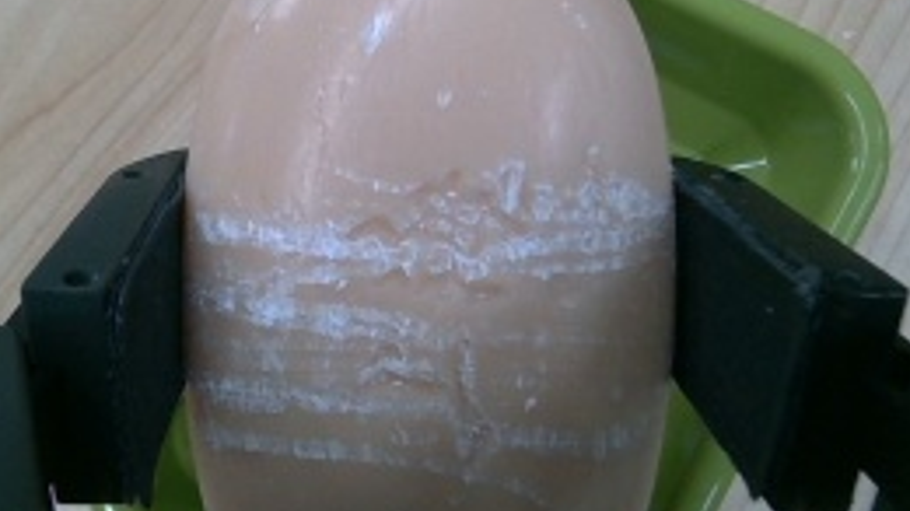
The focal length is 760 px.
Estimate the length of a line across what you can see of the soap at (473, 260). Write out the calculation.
Physical span ≈ 5.1 cm
Endpoints: (187, 260), (670, 260)
Apparent span = 670 − 187 = 483 px
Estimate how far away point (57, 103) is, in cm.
17.4
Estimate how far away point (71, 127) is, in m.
0.173
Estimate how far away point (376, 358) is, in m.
0.072
